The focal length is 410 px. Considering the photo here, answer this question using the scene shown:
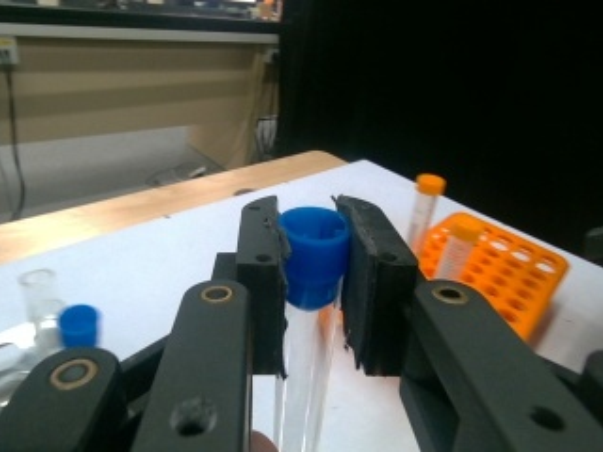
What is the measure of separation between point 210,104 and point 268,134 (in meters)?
0.32

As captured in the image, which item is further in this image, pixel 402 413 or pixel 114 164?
pixel 114 164

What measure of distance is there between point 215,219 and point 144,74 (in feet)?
4.32

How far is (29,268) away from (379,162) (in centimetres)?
125.2

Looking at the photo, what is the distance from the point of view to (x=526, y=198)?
109.7 cm

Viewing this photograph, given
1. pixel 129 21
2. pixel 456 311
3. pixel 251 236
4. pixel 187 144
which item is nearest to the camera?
pixel 456 311

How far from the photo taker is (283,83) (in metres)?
1.54

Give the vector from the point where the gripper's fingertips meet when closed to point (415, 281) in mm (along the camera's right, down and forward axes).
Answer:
(23, 3, -32)

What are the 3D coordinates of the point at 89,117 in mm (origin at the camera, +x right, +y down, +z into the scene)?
(-802, -410, 1477)

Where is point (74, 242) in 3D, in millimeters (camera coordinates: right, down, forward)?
(-249, 18, 426)

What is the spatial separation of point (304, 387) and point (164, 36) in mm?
1622

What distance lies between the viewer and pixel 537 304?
0.37 m

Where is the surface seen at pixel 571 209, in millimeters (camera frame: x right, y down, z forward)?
(640, -38, 1028)

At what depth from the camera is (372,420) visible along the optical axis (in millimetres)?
293

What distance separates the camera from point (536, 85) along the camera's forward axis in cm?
102.5

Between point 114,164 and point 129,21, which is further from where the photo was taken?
point 114,164

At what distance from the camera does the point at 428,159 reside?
4.263 feet

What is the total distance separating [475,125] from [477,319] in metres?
1.22

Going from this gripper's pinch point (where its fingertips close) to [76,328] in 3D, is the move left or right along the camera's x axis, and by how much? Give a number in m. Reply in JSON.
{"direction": "left", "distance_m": 0.089}

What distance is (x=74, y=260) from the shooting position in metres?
0.37

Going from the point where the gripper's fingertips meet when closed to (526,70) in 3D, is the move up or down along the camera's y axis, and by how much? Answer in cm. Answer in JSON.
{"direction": "up", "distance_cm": 38.4}

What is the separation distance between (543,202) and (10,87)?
1611 mm

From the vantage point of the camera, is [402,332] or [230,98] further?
[230,98]

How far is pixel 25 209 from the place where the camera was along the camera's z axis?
154.7 centimetres

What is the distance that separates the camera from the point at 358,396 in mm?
309

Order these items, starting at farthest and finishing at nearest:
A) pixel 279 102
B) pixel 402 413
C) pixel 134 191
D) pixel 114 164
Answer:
pixel 114 164, pixel 134 191, pixel 279 102, pixel 402 413

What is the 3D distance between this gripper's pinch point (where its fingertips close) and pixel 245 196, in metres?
0.44
